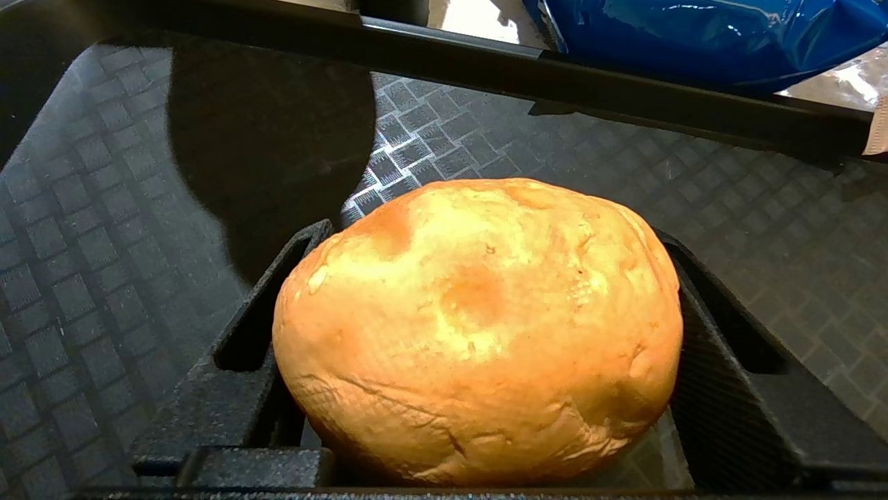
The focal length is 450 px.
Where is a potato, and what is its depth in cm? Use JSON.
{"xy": [479, 326], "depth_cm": 6.3}
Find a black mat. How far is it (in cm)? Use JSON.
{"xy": [103, 242], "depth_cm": 13.1}
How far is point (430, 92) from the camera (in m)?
0.161
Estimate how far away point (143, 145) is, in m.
0.143
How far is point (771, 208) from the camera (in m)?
0.157
